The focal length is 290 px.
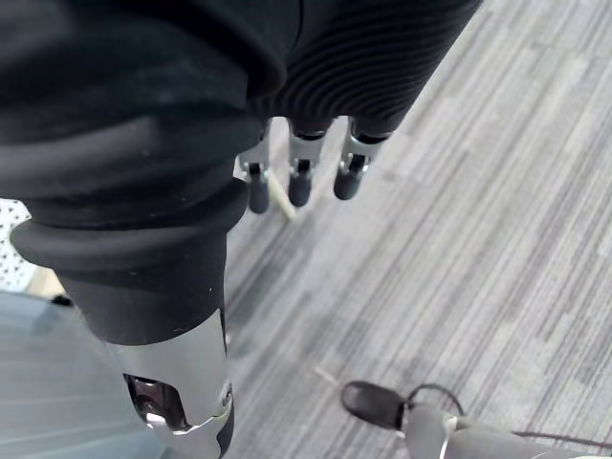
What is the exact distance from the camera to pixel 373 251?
2.203 ft

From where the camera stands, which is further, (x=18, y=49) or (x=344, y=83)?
(x=344, y=83)

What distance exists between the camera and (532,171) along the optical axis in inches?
25.39

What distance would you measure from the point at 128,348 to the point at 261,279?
66.8cm

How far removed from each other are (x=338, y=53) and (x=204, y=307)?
0.066 metres

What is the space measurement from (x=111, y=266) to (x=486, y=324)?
683 millimetres

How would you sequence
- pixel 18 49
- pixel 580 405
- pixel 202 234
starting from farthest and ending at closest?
pixel 580 405 > pixel 202 234 > pixel 18 49

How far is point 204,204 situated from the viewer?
5.5cm

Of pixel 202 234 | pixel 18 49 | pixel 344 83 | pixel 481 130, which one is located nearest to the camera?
pixel 18 49

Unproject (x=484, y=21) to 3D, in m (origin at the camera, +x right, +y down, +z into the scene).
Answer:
(0.539, -0.635, 0.819)

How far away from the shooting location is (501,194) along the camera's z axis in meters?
0.645

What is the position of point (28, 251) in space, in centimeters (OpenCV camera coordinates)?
(-4.6, 0.2, 4.9)

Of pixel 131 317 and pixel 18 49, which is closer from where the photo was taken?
pixel 18 49

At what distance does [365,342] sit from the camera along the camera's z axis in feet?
2.009

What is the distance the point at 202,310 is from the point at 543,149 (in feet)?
2.816

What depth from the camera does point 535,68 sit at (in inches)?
28.37

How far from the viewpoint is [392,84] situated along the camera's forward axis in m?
0.080

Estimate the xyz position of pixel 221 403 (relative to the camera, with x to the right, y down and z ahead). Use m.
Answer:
(-0.022, 0.046, 0.082)

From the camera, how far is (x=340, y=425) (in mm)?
574

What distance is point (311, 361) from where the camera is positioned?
0.627m

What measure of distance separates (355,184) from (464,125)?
0.717 m

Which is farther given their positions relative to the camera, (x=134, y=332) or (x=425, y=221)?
(x=425, y=221)

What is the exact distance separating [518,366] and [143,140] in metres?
0.710
